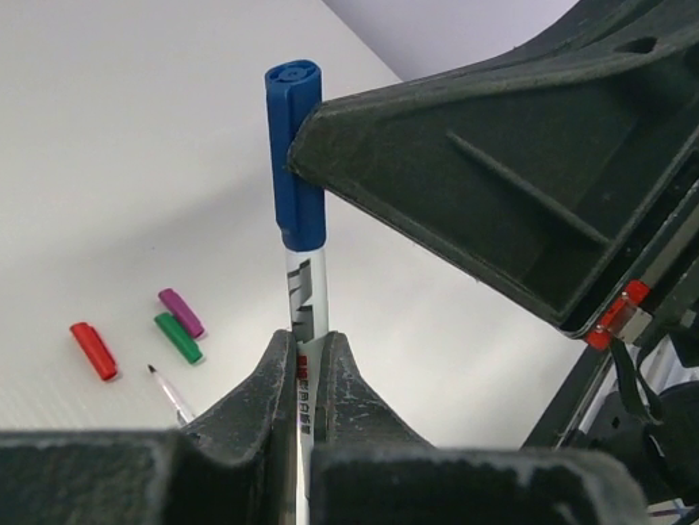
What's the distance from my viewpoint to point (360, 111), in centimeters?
About 11.2 centimeters.
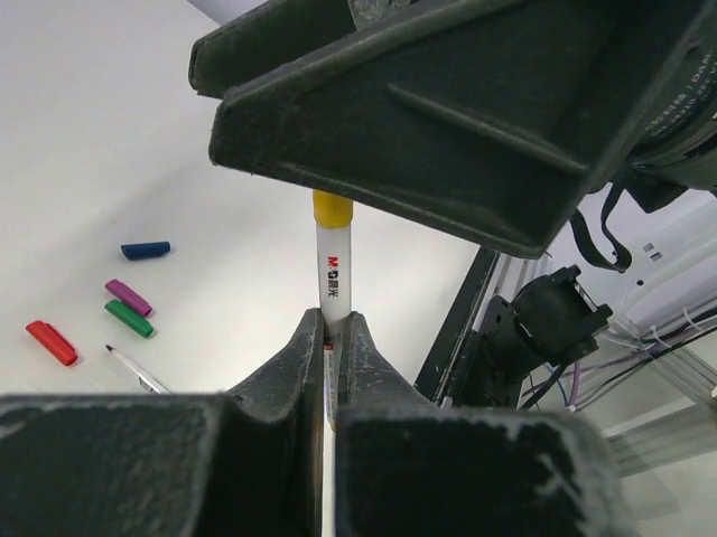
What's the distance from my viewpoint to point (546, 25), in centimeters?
About 8.1 centimeters.
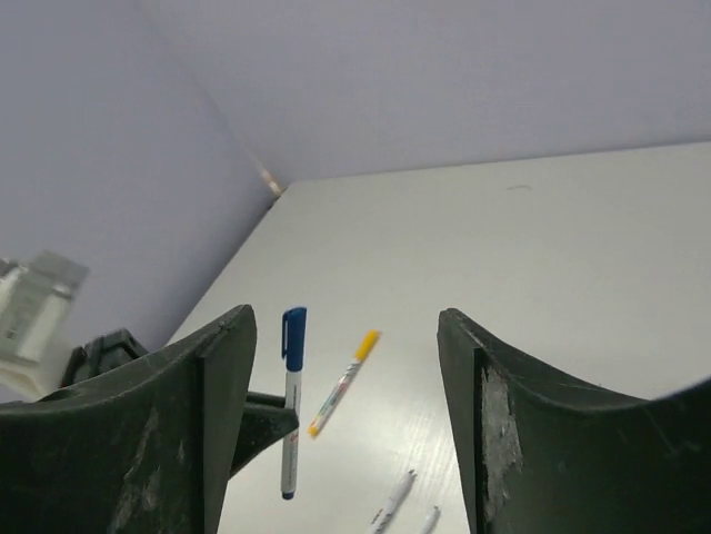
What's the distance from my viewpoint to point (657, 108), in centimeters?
About 52.4 centimeters.
